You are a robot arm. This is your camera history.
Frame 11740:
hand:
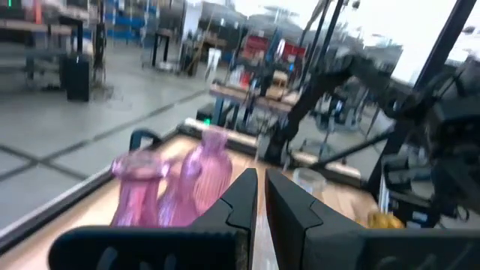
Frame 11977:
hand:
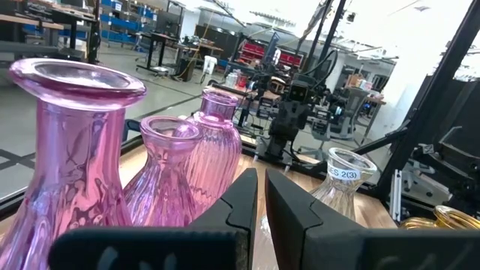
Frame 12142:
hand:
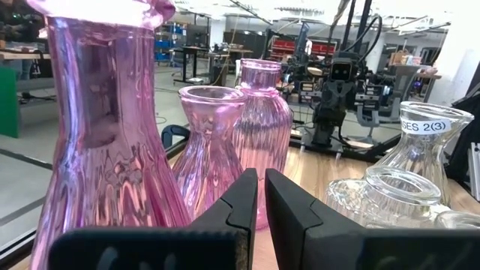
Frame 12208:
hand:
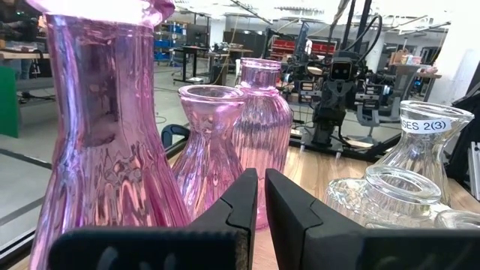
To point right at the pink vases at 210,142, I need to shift 28 mm to the left and 6 mm up.
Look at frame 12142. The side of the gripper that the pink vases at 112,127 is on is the left.
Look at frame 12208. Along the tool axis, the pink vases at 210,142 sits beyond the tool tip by 30 mm.
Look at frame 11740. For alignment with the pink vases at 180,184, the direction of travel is left.
